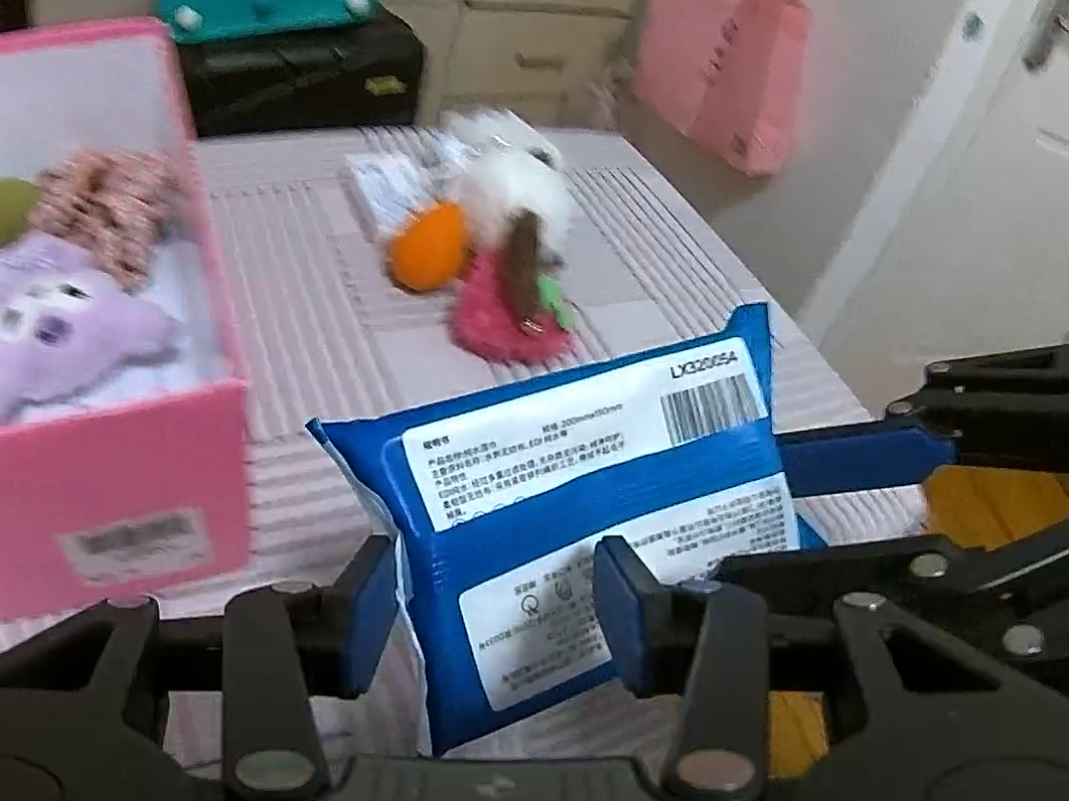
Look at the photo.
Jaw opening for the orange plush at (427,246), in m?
0.048m

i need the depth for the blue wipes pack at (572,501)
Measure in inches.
6.6in

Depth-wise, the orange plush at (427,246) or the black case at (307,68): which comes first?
the orange plush

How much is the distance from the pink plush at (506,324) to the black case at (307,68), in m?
0.691m

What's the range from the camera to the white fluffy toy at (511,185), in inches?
15.3in

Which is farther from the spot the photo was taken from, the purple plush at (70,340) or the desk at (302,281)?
the desk

